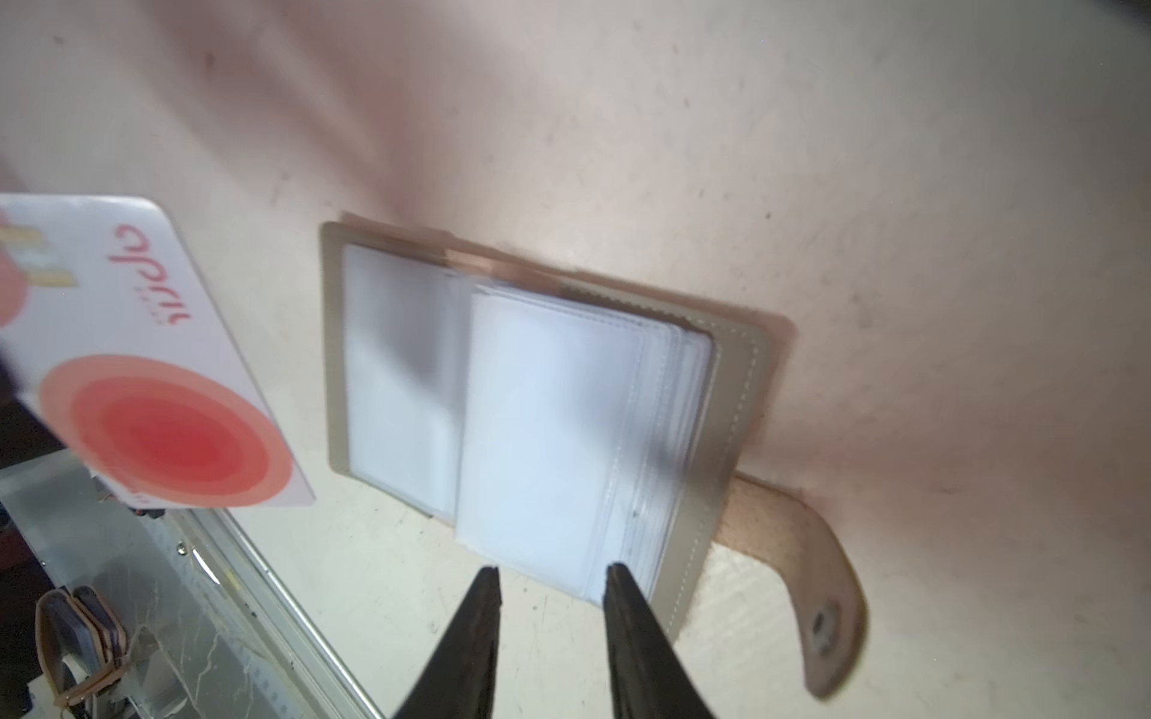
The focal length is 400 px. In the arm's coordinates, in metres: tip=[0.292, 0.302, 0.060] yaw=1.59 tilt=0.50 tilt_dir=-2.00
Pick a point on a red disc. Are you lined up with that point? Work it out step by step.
Red disc: pixel (156, 385)
Spot straight below the gripper: (600, 506)
Gap right in the image ≈ -0.090 m
Gap up in the image ≈ 0.043 m
Image right, in the arm's axes = (cos(yaw), sin(yaw)) = (cos(1.59), sin(1.59)) = (-0.019, 1.000)
Image up, in the arm's axes = (-sin(yaw), cos(yaw)) = (-1.000, -0.019)
Move = gap right × image right + gap up × image up = -0.090 × (-0.019, 1.000) + 0.043 × (-1.000, -0.019) = (-0.041, -0.091) m
Goal = tip + move = (0.292, 0.302) + (-0.041, -0.091) = (0.251, 0.211) m
Distance to move = √((-0.041)² + (-0.091)²) = 0.100 m
Lined up (within 0.02 m)? 0.100 ≥ 0.02, so no
